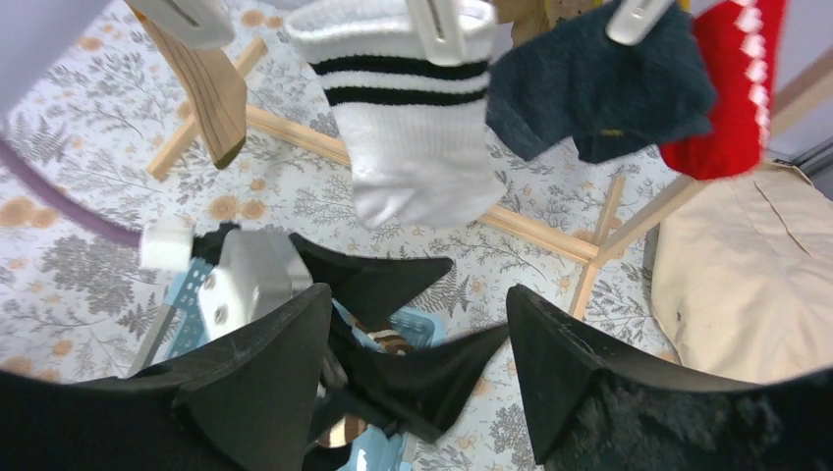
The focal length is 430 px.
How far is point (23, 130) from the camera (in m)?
0.615
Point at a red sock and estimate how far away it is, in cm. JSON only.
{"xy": [739, 26], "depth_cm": 17.7}
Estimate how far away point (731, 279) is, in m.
0.478
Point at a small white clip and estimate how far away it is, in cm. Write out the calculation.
Position in the image: (435, 20)
Opposite edges: (419, 35), (459, 27)
Apparent size = √((459 − 419)² + (35 − 27)²) = 41 px
Real size ≈ 1.4 cm
Depth = focal length × real size ÷ apparent size = 430 × 1.4 ÷ 41 = 14.7 cm
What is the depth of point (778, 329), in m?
0.451
